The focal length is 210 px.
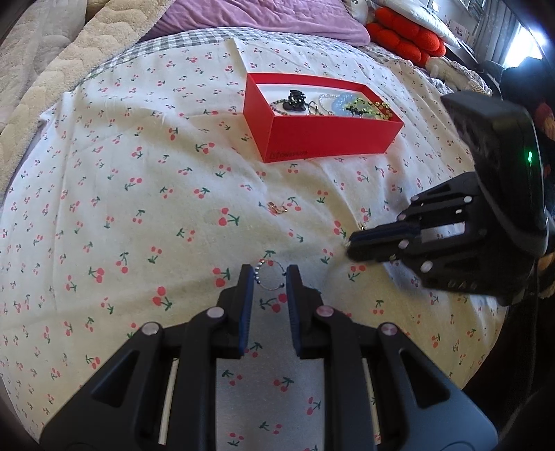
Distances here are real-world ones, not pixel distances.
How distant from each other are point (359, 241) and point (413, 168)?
0.168 m

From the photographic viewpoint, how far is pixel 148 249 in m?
0.142

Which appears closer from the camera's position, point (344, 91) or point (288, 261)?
point (288, 261)

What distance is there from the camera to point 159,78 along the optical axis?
0.245m

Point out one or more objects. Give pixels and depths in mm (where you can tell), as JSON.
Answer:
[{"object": "beaded silver ring", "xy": [270, 276]}, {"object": "cherry-print sheet", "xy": [139, 208], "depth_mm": 157}]

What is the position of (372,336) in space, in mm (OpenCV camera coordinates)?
(39, 45, 65)

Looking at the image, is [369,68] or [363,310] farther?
[369,68]

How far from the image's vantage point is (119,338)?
0.352 ft

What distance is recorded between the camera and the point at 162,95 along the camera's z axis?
0.757 feet

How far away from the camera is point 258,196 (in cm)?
18.0

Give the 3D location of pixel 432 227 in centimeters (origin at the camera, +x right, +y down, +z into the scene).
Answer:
(13.5, 0.7, 13.8)

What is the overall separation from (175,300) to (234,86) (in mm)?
281

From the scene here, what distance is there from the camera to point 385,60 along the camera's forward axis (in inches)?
19.05

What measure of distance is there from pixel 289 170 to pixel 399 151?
17.6 centimetres

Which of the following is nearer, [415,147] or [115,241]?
[115,241]

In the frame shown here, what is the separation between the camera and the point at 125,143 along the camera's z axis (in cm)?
18.8

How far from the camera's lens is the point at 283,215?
175 millimetres

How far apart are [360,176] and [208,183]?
153mm
